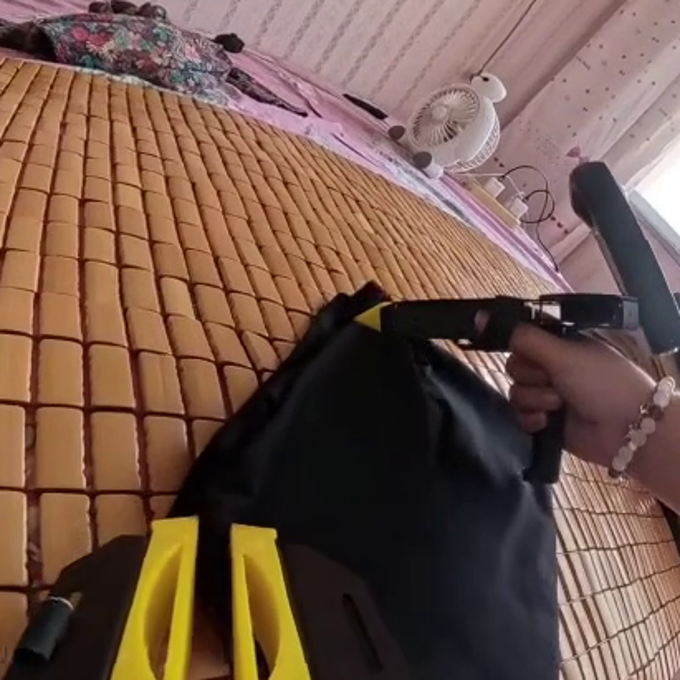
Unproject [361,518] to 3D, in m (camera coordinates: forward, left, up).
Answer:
(0.231, -0.013, -0.091)

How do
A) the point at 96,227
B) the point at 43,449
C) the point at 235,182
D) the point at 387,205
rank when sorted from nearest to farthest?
the point at 43,449, the point at 96,227, the point at 235,182, the point at 387,205

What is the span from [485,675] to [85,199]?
0.414m

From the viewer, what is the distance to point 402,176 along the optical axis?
1027mm

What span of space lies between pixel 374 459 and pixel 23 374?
192 millimetres

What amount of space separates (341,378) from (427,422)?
64 millimetres

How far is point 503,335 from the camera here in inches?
12.02

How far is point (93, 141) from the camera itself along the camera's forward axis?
39.9 cm

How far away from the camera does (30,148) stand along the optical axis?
337 millimetres

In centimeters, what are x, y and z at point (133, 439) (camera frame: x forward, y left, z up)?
(18.9, 9.1, -4.0)

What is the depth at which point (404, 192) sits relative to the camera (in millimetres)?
880

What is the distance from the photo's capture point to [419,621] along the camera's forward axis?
0.209m

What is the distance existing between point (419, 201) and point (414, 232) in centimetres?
23.0

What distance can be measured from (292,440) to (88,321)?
0.126 m

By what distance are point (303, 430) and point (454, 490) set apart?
10.6 centimetres

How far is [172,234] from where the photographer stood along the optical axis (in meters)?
0.342

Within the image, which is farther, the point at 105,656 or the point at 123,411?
the point at 123,411

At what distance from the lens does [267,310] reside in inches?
13.16

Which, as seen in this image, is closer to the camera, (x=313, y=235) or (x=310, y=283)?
(x=310, y=283)

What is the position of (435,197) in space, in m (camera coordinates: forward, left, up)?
(1.062, -0.217, 0.323)

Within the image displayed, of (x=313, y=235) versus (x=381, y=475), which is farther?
(x=313, y=235)

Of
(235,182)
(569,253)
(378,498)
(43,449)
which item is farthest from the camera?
(569,253)

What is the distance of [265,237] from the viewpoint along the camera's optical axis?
42.2 centimetres
